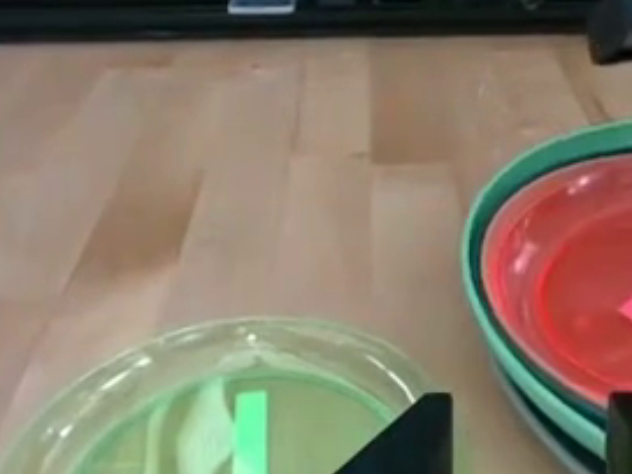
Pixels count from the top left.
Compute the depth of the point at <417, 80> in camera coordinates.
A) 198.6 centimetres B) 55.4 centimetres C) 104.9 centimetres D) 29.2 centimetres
B
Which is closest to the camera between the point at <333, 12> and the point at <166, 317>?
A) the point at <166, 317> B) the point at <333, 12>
A
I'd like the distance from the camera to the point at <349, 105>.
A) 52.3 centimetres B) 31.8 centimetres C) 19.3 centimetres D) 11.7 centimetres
A
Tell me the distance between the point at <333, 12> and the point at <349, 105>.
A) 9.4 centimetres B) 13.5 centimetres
B
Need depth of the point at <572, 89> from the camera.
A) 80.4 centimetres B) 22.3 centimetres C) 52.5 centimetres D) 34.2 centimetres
C
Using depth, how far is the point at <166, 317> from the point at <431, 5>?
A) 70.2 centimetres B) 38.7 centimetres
B
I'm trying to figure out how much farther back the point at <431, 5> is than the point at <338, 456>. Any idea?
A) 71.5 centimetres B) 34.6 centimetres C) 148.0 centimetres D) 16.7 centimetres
B
